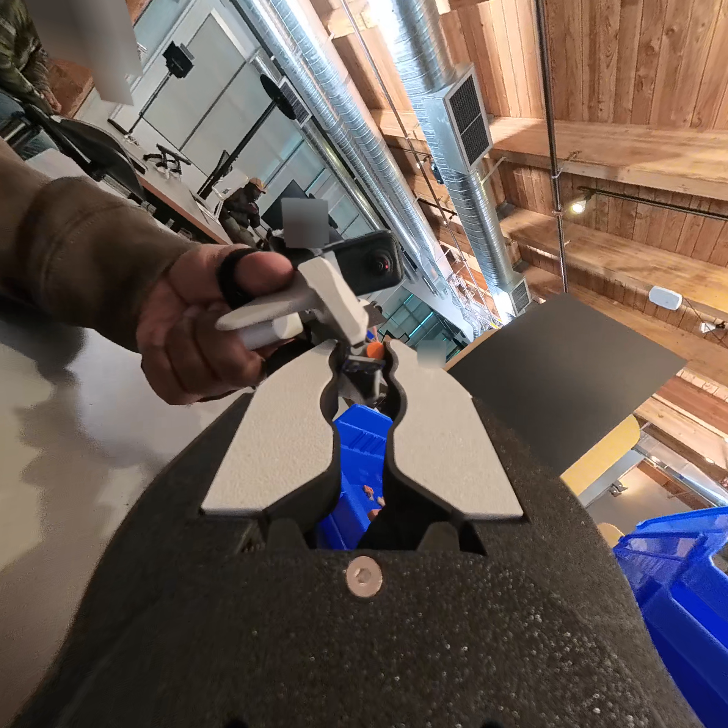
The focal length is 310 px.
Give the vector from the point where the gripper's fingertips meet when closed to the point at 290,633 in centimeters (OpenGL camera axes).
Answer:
(-1.0, -4.7, 10.1)

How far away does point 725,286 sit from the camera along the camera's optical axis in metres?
2.63

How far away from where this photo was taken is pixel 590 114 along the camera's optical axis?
8.250 ft

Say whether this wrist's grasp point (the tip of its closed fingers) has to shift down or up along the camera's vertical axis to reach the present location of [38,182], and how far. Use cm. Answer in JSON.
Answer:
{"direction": "up", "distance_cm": 11.5}

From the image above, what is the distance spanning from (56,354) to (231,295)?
0.17m

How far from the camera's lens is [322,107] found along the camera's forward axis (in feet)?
15.11

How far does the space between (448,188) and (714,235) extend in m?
2.31

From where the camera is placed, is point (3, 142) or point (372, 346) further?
point (3, 142)

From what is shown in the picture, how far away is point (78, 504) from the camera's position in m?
0.16

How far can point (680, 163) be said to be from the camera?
2044 millimetres

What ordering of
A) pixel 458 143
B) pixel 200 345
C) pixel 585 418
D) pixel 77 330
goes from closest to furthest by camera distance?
pixel 200 345
pixel 77 330
pixel 585 418
pixel 458 143

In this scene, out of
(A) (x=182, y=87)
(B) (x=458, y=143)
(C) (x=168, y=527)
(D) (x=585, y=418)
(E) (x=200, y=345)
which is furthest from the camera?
(A) (x=182, y=87)

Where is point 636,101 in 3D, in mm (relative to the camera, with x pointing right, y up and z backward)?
(1978, 1906, -2217)

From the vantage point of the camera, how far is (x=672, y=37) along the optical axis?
1831 millimetres

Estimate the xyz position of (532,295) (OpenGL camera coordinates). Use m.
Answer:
(2.764, 1.126, -4.998)

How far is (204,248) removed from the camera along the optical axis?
7.44 inches

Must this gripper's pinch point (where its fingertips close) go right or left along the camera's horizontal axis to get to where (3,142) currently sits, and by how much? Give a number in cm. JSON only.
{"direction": "left", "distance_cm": 25.6}

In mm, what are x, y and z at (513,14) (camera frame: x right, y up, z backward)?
(1158, 2716, -2372)

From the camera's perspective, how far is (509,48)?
2593 millimetres

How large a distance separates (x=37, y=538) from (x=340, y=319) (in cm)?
17.0

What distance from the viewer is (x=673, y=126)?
2164 mm

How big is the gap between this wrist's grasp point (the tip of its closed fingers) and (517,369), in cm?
60.9

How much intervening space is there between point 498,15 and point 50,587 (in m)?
3.92

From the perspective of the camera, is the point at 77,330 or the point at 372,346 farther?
the point at 77,330

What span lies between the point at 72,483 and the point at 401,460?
0.19m

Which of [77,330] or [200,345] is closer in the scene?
[200,345]

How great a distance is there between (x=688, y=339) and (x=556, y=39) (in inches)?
134.48
